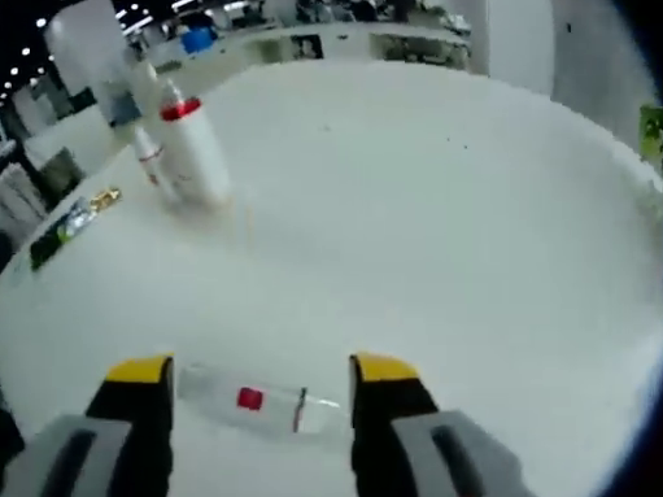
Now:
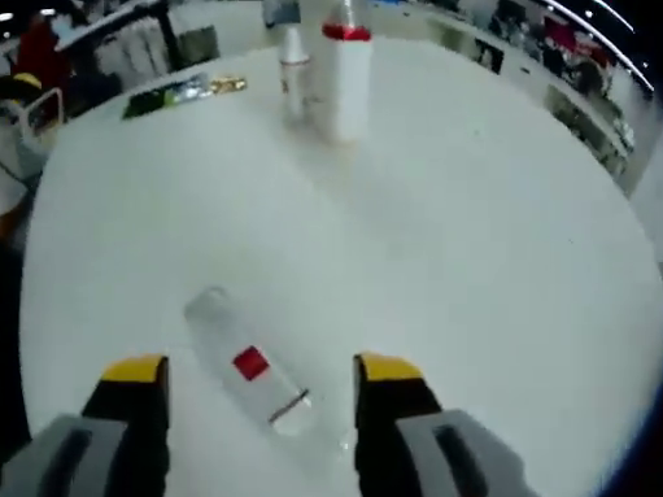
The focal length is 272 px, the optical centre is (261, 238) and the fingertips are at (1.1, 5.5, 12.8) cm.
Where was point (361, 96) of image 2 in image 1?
[216, 157]
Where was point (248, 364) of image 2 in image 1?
[248, 400]
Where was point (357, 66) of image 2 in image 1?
[202, 134]
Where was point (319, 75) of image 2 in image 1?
[176, 157]
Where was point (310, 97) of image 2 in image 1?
[178, 179]
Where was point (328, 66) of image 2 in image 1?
[180, 146]
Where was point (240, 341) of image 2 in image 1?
[233, 390]
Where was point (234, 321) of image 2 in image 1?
[219, 380]
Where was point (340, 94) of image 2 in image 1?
[200, 164]
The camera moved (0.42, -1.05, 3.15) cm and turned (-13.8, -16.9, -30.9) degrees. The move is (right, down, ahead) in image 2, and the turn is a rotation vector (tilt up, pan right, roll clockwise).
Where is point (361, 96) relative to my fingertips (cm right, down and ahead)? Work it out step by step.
In image 1: (216, 157)
Lens distortion: too large to triangulate
Estimated depth ≈ 21.8 cm
Right of the camera ≈ 9.4 cm
Down from the camera ≈ -13.3 cm
From the fingertips = (right, down, depth) − fingertips = (9.4, -13.3, 21.8) − (1.1, 5.5, 12.8) = (8.3, -18.8, 9.0) cm
Would closing now pinch that exact spot? no
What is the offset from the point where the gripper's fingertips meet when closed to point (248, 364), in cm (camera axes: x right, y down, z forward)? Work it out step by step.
In image 1: (248, 400)
Lens distortion: too large to triangulate
Estimated depth ≈ 13.3 cm
Right of the camera ≈ -0.6 cm
Down from the camera ≈ 6.7 cm
From the fingertips = (right, down, depth) − fingertips = (-0.6, 6.7, 13.3) − (1.1, 5.5, 12.8) = (-1.7, 1.2, 0.5) cm
Would closing now pinch that exact spot? maybe
